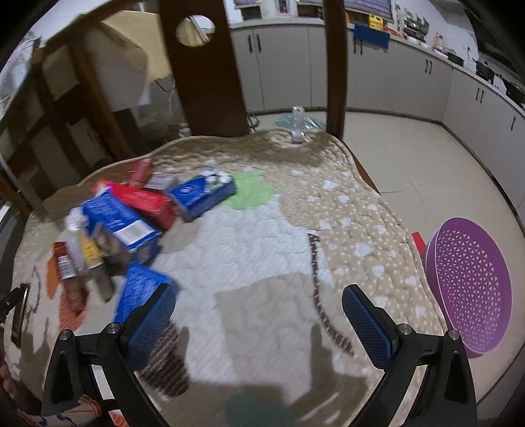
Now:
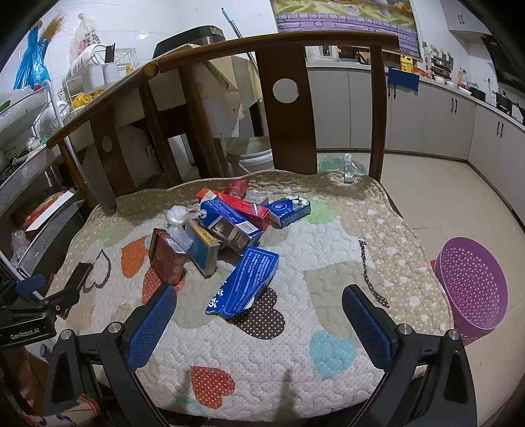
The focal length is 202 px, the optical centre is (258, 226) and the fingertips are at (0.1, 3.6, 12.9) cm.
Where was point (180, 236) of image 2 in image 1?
[76, 249]
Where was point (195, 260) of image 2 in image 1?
[91, 280]
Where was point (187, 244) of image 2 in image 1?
[83, 260]
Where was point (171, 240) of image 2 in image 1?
[65, 258]
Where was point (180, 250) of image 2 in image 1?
[70, 273]
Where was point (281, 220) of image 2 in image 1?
[189, 210]
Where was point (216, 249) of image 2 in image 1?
[100, 269]
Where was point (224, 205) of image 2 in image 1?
[112, 201]
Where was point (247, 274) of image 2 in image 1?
[131, 306]
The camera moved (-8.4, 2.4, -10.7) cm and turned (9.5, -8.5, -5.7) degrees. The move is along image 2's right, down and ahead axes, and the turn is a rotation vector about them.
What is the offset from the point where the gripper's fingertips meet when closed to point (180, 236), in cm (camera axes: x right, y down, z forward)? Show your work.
In image 1: (76, 249)
Lens distortion: too large to triangulate
Estimated depth ≈ 31.3 cm
Right of the camera ≈ -12.8 cm
Down from the camera ≈ 1.6 cm
From the fingertips = (right, down, depth) - fingertips = (-12.8, 1.6, 31.3) - (0.1, 3.6, 12.9) = (-12.9, -2.0, 18.4) cm
Would closing now pinch that exact spot? no
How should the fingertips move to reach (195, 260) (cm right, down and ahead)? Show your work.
In image 1: (91, 280)
Lens distortion: too large to triangulate
Estimated depth ≈ 29.8 cm
Right of the camera ≈ -9.8 cm
Down from the camera ≈ 5.2 cm
From the fingertips = (right, down, depth) - fingertips = (-9.8, 5.2, 29.8) - (0.1, 3.6, 12.9) = (-9.9, 1.6, 16.9) cm
Would closing now pinch that exact spot? no
